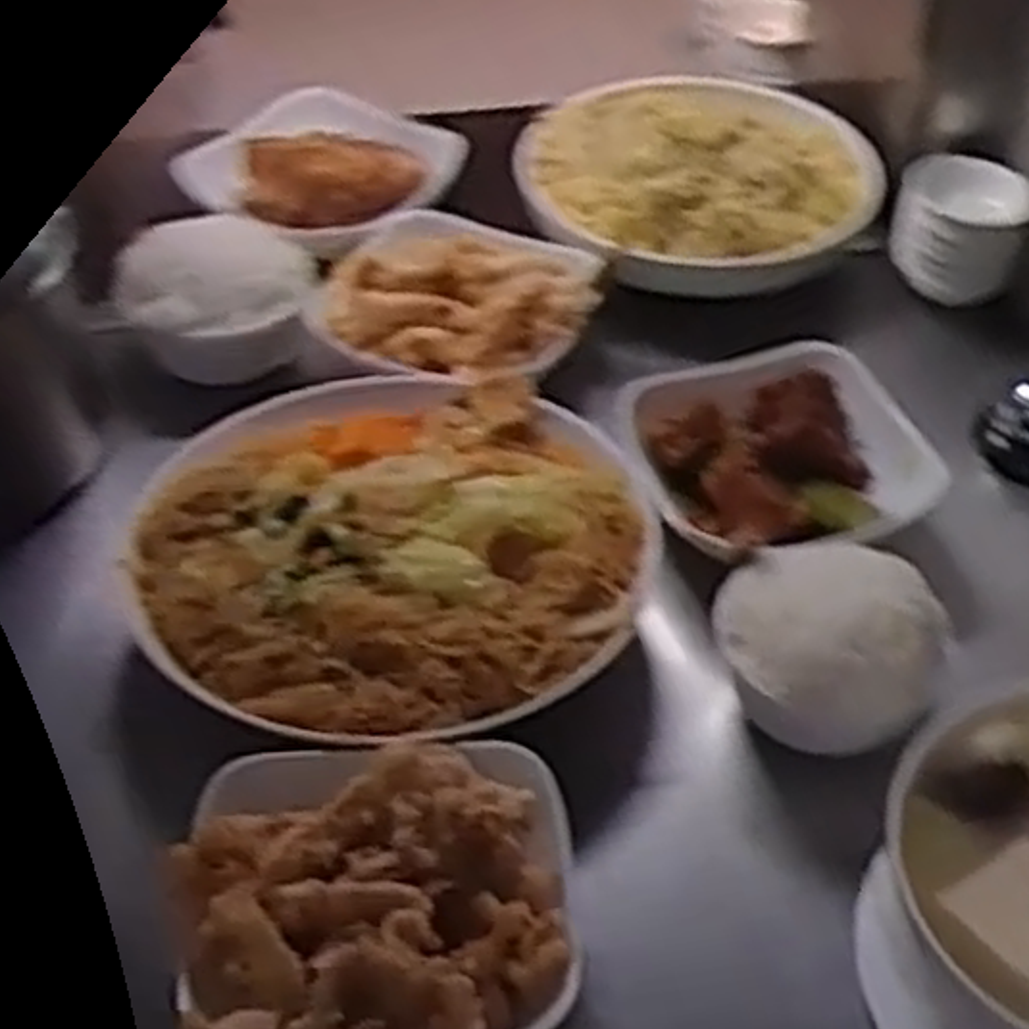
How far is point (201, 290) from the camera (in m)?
0.892
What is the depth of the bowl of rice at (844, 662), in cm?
71.4
